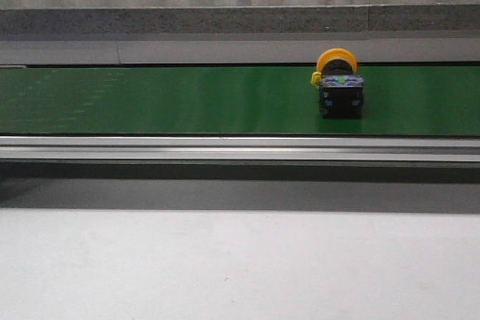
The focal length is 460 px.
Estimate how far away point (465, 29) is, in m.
0.661
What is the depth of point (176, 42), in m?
0.689
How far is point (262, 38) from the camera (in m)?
0.686
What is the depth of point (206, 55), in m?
0.696
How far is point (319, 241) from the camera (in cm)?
34.5
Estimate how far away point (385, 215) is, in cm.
37.0
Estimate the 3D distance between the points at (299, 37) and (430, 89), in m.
0.296
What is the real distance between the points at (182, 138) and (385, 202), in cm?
17.5
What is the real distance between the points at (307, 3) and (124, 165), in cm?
34.0
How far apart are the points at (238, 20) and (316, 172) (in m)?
0.310
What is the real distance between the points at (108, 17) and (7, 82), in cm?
22.8
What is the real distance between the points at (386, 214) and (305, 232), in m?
0.069
